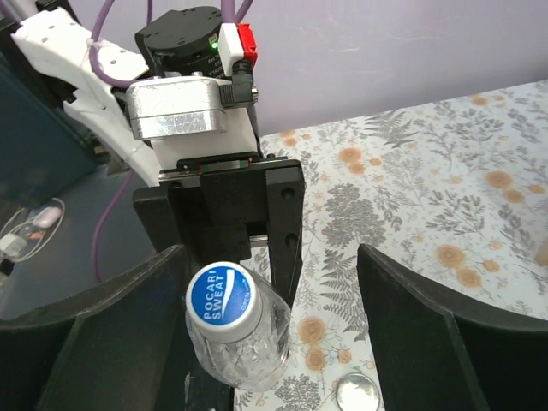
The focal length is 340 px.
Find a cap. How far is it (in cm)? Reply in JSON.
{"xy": [223, 299], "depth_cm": 13.6}
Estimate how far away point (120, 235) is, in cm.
69.4
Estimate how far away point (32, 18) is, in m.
0.37
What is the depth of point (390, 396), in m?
0.11
